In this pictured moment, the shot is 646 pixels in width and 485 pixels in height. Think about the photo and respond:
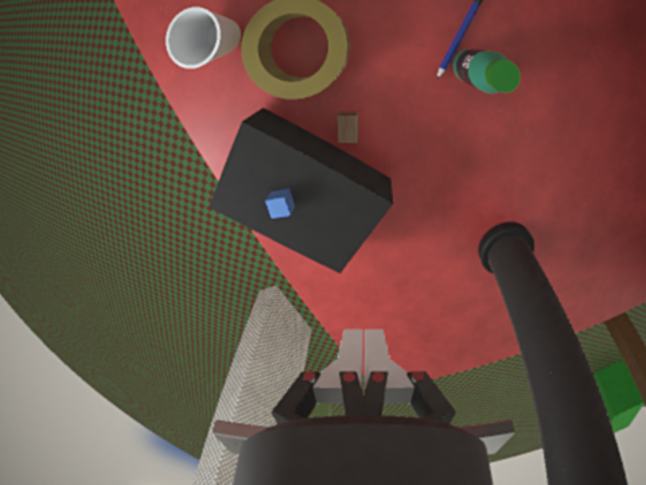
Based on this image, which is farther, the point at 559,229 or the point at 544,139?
the point at 559,229

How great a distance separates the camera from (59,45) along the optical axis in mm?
1004

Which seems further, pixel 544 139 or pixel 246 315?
pixel 246 315

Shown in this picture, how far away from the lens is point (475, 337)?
0.57m

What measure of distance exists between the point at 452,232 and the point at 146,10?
542 mm

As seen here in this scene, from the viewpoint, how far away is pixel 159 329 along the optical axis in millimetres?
2055

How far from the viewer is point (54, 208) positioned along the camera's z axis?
1.58 meters

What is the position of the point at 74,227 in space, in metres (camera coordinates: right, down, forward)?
(-1.568, -0.095, 1.634)

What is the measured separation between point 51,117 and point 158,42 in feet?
5.17

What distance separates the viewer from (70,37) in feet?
3.23

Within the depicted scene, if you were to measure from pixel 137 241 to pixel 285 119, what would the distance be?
156.9cm

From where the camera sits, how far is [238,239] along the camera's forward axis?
58.63 inches

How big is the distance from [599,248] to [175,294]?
6.435 ft

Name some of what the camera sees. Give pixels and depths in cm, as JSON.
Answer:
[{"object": "bottle", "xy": [486, 70], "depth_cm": 23.0}, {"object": "cup", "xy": [201, 37], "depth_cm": 32.0}, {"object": "block", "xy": [280, 204], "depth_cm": 34.9}, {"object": "pen", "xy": [459, 37], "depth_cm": 29.0}, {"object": "box", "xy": [315, 186], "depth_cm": 35.6}]

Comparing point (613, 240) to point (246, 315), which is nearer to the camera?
point (613, 240)

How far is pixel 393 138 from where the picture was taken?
1.256 feet

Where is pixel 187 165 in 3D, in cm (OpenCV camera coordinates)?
(-59.1, -33.1, 130.2)

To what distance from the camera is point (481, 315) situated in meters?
0.53
